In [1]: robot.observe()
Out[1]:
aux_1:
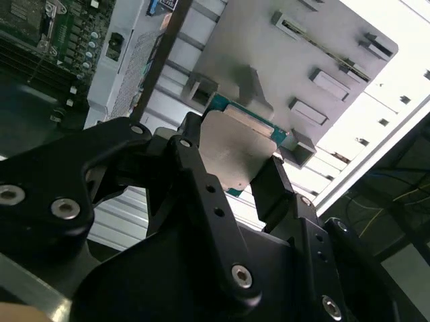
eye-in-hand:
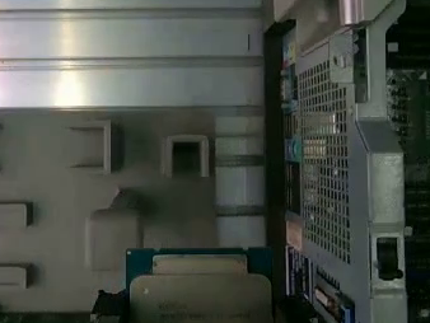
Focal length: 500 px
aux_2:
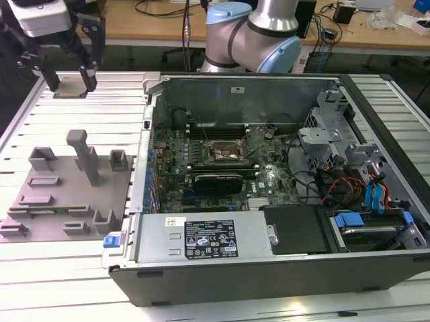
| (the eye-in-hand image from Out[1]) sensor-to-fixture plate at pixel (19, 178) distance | 15.0 inches |
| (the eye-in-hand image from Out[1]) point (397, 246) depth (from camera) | 9.6 inches |
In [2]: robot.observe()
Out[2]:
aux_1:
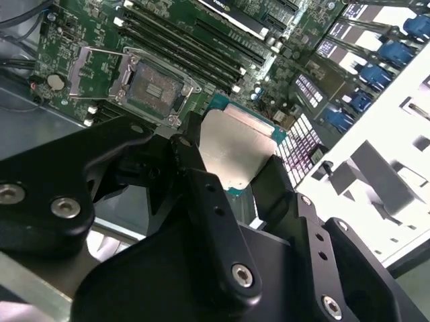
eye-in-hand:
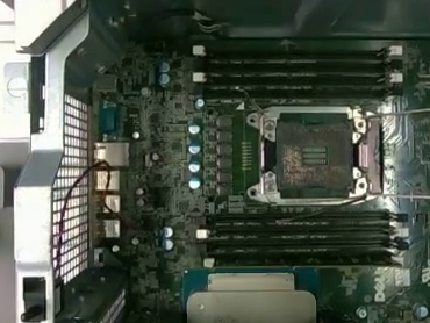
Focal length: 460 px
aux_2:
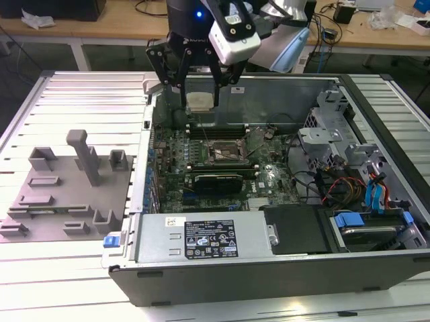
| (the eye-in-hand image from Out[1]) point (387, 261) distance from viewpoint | 9.6 inches |
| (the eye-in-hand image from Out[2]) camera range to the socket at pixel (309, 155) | 13.9 inches |
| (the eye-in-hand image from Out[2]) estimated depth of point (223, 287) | 5.8 inches |
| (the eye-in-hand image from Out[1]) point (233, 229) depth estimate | 16.0 inches |
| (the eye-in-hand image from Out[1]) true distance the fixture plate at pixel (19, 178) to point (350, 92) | 10.0 inches |
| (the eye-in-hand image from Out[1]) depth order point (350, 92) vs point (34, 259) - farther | Point (34, 259) |
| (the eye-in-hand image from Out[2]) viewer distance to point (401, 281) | 13.9 inches |
